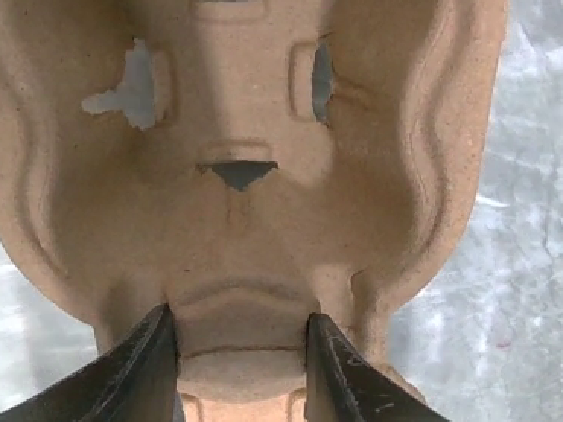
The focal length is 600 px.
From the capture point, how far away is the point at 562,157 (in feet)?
0.627

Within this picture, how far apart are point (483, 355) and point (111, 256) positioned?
144 millimetres

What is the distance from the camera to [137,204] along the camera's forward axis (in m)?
0.152

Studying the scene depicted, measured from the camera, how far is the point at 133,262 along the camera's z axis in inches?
5.61

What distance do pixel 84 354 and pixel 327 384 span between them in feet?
0.425

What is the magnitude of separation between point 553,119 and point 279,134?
88mm

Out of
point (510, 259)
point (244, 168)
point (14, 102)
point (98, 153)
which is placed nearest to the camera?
point (14, 102)

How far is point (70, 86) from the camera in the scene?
0.128 m

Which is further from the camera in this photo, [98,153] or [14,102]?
[98,153]

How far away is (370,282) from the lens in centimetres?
14.0

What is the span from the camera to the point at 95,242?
0.454 ft

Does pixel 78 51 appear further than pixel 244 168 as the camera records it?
No

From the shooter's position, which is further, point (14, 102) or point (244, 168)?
point (244, 168)

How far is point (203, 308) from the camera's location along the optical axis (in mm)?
138

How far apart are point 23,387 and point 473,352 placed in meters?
0.162

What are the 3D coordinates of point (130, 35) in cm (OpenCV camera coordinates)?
(-3.7, -4.2, 14.7)

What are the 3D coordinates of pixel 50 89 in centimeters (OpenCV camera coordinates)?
(-4.7, -2.4, 12.1)

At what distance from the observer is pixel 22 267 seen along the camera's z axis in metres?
0.128

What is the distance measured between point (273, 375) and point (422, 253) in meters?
0.047

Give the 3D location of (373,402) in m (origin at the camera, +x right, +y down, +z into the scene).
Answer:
(0.014, 0.029, 0.088)

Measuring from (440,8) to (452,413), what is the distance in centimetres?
16.4

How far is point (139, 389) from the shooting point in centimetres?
9.4

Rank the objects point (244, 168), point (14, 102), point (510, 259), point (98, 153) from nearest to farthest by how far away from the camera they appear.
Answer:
1. point (14, 102)
2. point (98, 153)
3. point (244, 168)
4. point (510, 259)
